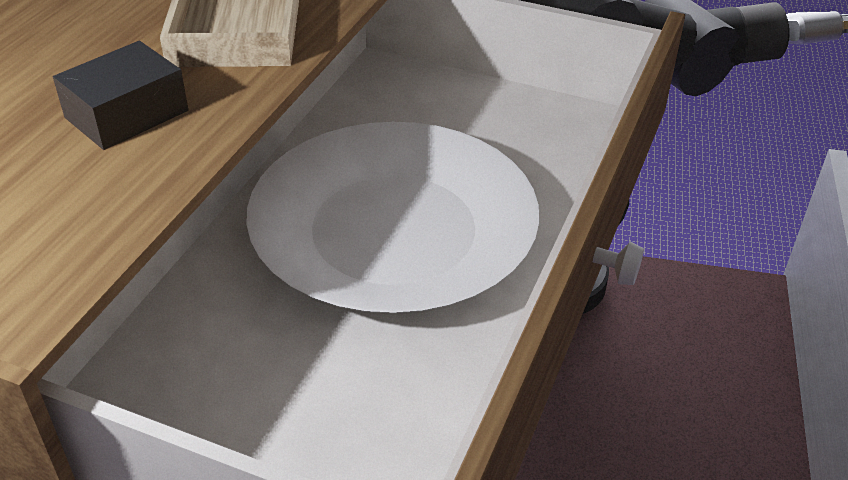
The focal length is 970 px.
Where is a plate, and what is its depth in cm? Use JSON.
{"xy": [392, 217], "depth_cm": 69.9}
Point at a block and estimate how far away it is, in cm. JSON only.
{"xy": [121, 94], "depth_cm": 58.5}
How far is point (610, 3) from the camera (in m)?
0.926
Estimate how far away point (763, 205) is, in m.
2.652
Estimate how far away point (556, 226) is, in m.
0.700
